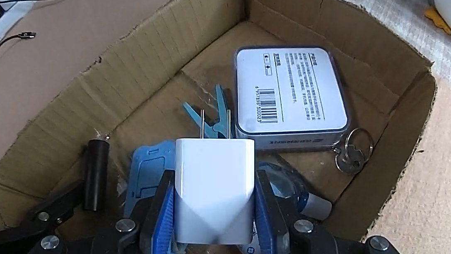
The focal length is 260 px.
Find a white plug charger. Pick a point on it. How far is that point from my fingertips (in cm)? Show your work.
Where the fingertips would meet: at (215, 181), depth: about 12.9 cm
White plug charger: at (213, 188), depth: about 10.5 cm
Ahead = object depth - fingertip depth = 10.5 - 12.9 = -2.4 cm
Right of the fingertips: about -0.1 cm
Down from the fingertips: about -0.4 cm
Distance = sqrt(ahead^2 + right^2 + down^2) = sqrt((-2.4)^2 + (-0.1)^2 + (-0.4)^2) = 2.4 cm
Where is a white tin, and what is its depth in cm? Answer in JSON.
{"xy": [290, 92], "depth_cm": 14.9}
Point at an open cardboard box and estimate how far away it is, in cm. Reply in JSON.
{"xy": [150, 55], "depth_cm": 17.7}
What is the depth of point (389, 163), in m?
0.11
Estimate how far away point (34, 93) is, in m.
0.23
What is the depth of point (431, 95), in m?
0.10
